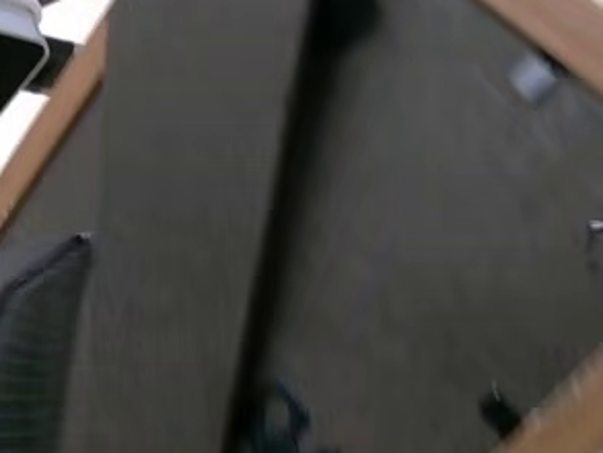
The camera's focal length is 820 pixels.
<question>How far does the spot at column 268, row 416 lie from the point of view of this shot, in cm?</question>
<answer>14.2 cm.</answer>
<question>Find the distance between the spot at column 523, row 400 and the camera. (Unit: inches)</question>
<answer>4.7 in.</answer>
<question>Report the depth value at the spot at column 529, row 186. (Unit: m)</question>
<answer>0.118 m.</answer>
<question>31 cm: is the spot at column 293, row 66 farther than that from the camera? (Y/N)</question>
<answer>N.</answer>
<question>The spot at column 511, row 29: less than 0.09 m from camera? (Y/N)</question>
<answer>N.</answer>
